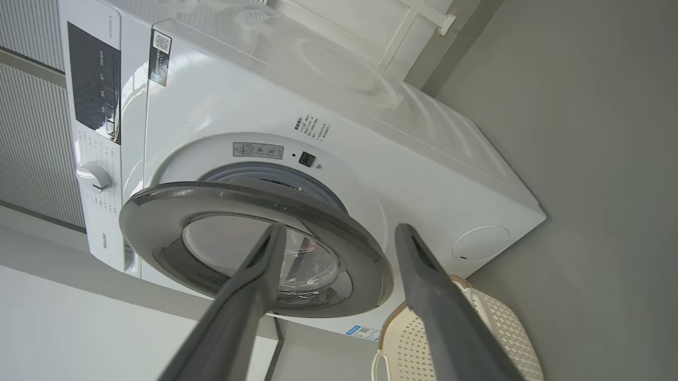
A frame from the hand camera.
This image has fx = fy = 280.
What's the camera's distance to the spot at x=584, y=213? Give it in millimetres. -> 488 mm.
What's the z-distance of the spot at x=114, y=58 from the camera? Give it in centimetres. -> 36 cm.
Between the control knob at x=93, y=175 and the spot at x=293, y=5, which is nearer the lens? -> The control knob at x=93, y=175.
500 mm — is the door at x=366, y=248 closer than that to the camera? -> Yep.
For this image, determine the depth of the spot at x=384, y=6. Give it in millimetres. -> 1170 mm.
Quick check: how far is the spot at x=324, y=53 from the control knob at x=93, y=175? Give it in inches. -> 20 in.
